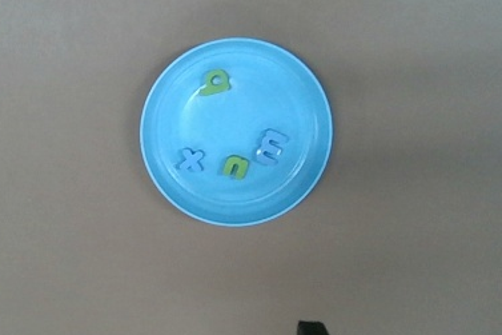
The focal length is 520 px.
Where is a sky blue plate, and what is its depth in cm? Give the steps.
Position in the image: (235, 130)
Edges: (168, 199), (303, 64)
Apparent size = √((303 - 168)² + (199 - 64)²) = 191 px
Actual size ≈ 20.0 cm
Depth = focal length · actual size / apparent size = 520 · 20.0 / 191 = 54.5 cm
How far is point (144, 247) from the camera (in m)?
0.598
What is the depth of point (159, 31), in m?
0.545
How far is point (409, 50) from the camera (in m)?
0.536
